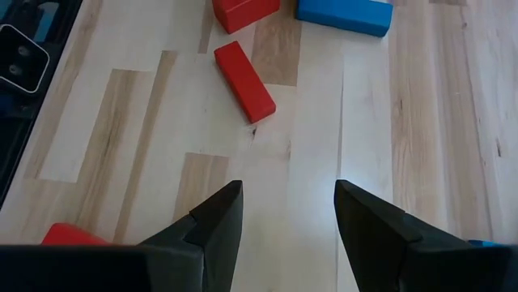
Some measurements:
> How far should the fingers shift up or down, in the wrist frame, to be in line with the red block at 252,96 (cm)?
up by 1.8
> need to line up on the blue block at 362,16, how much each way
(Unit: cm)
right by 8.4, up by 8.6
> How far ahead, along the approach direction, is the red block at 252,96 from the gripper fingers (cm)? Digits only.
13.1
> Is the red block at 252,96 right of the gripper or left of it?
left
> Would the hand remain short of the blue block at 362,16 following a 32 cm forward move along its axis?
no
